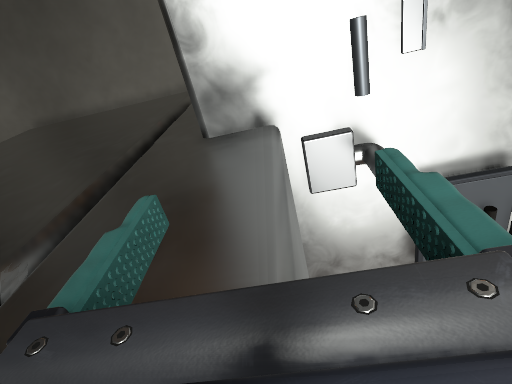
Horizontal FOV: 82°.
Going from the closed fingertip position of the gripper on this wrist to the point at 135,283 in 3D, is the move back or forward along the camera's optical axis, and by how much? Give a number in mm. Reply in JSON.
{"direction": "back", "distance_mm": 31}

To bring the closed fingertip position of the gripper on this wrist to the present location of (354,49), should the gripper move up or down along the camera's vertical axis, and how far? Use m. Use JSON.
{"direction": "up", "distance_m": 0.191}

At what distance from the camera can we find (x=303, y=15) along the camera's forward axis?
1.301 feet

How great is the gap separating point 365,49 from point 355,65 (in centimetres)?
2.2

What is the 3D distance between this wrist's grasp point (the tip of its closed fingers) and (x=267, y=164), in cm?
19.3

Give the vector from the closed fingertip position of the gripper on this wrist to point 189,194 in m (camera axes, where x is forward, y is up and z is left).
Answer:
(0.170, -0.004, 0.076)

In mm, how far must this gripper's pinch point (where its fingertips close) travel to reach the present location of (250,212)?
112

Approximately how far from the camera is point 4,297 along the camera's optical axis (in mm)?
324

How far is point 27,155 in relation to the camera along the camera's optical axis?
2.810 feet

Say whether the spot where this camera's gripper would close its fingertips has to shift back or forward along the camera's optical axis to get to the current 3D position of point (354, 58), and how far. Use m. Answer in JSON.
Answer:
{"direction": "forward", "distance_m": 0.253}

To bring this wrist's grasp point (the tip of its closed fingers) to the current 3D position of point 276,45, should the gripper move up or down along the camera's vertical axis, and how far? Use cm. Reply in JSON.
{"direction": "up", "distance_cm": 20.5}

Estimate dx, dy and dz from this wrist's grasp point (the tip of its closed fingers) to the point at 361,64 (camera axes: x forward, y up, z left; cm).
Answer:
(25.2, 17.3, -14.0)

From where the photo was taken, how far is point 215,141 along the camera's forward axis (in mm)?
463

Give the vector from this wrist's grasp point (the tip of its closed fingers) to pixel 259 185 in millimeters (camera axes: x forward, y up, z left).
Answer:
(150, 6, 0)

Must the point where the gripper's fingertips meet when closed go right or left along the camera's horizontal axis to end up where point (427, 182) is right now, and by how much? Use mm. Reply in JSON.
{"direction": "right", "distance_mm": 57}

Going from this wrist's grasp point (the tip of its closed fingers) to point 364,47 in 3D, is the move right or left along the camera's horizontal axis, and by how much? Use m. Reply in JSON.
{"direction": "right", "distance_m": 0.140}

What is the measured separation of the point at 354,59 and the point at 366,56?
0.016 meters

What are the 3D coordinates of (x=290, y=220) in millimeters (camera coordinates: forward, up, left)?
(267, -26, -31)

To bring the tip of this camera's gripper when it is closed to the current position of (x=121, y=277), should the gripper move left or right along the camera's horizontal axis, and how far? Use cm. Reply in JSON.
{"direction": "left", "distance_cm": 5.6}

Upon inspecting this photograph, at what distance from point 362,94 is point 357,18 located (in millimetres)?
97
